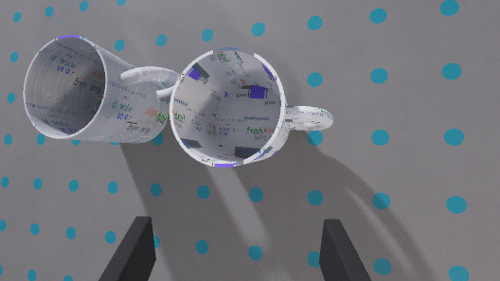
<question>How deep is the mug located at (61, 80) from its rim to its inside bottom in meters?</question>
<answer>0.080 meters</answer>
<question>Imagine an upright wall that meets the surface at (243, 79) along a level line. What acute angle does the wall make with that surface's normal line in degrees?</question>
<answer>87 deg</answer>
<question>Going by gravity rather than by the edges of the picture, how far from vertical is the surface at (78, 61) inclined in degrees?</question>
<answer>2 deg</answer>
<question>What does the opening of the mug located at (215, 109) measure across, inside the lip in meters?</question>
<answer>0.069 meters</answer>
